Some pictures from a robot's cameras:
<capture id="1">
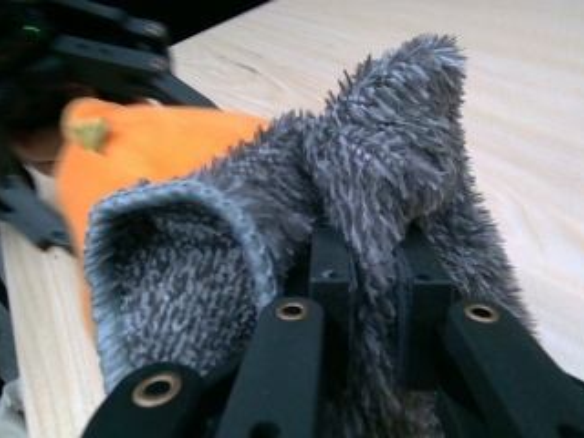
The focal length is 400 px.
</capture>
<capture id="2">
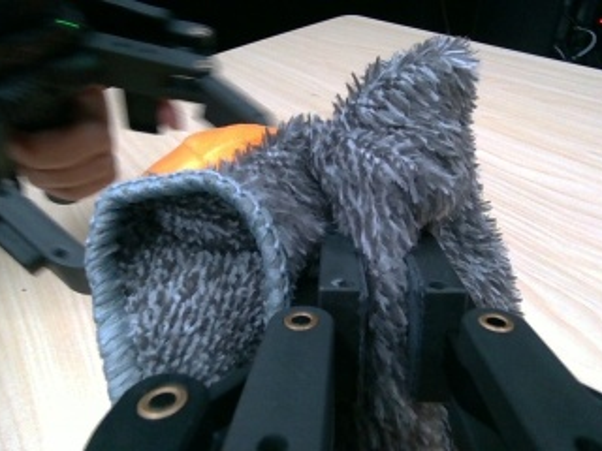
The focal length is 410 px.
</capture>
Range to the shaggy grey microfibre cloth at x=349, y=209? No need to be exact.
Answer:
about 9 centimeters
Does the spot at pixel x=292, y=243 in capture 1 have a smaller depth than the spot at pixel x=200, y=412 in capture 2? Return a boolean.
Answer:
false
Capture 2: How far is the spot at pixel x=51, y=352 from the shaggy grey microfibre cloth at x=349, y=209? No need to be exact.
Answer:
about 22 centimeters
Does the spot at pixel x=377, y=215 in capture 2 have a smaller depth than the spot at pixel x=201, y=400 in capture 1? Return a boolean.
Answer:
false
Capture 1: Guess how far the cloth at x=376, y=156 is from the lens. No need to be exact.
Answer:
about 9 centimeters
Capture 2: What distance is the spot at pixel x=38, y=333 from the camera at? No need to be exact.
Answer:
about 24 centimeters
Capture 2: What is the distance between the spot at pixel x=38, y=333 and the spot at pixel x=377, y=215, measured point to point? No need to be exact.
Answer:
about 24 centimeters
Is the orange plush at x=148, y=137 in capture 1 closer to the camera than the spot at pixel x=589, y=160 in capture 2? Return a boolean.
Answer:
true
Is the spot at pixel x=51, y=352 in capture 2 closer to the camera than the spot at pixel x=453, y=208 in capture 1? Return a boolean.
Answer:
false
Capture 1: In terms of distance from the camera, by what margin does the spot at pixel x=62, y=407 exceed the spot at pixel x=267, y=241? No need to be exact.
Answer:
about 11 centimeters
